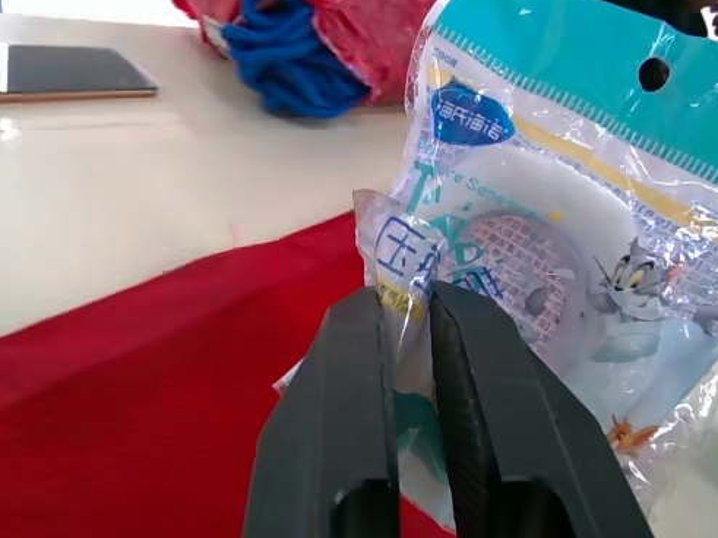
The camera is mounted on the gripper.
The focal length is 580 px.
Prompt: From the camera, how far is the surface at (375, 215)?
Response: The picture puts the surface at (375, 215) at a depth of 4.2 in.

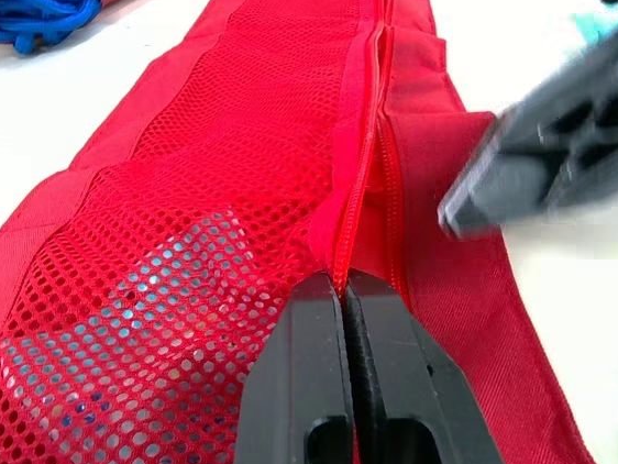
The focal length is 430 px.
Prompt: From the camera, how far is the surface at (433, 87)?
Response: The picture puts the surface at (433, 87) at a depth of 8.3 in.

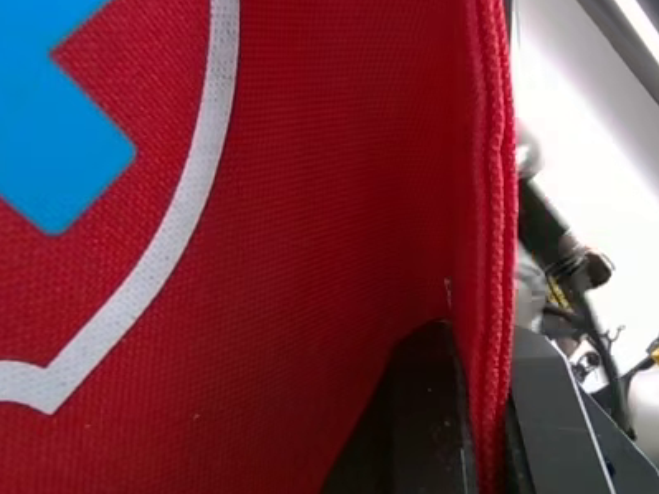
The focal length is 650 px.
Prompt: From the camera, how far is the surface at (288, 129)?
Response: The picture puts the surface at (288, 129) at a depth of 4.1 in.

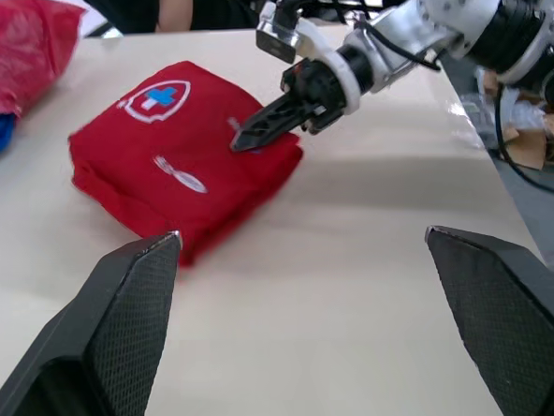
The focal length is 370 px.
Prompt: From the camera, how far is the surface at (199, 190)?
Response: The picture puts the surface at (199, 190) at a depth of 11.8 in.

